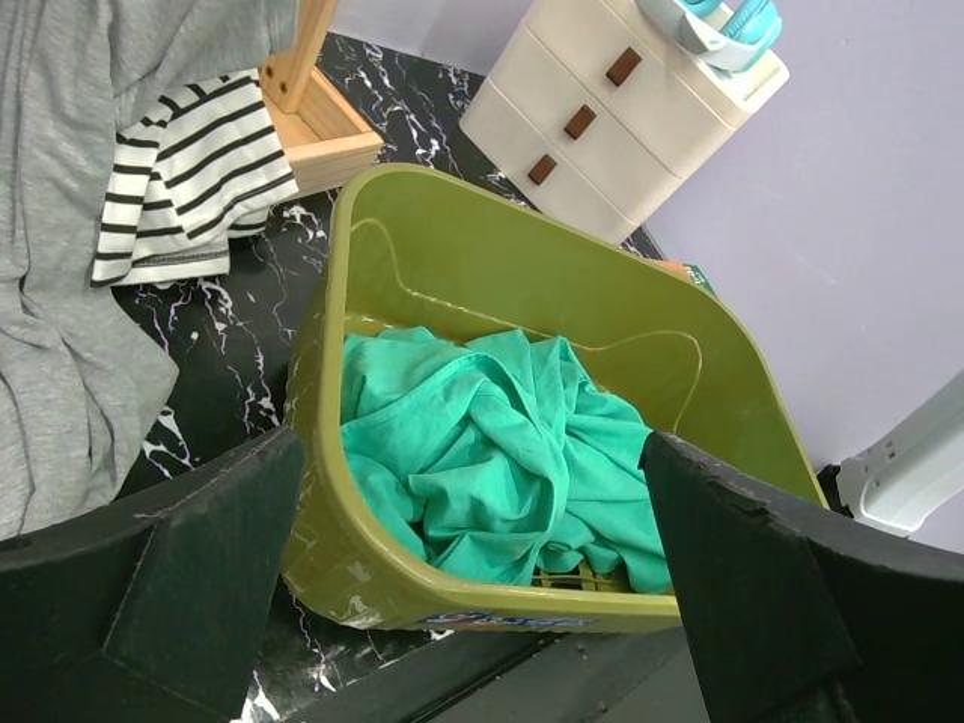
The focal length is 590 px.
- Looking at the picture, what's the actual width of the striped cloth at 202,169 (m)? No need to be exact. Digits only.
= 0.14
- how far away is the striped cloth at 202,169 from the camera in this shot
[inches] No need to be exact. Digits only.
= 16
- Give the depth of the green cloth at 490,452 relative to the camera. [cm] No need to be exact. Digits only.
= 36
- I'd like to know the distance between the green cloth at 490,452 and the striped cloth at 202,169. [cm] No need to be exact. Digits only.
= 29
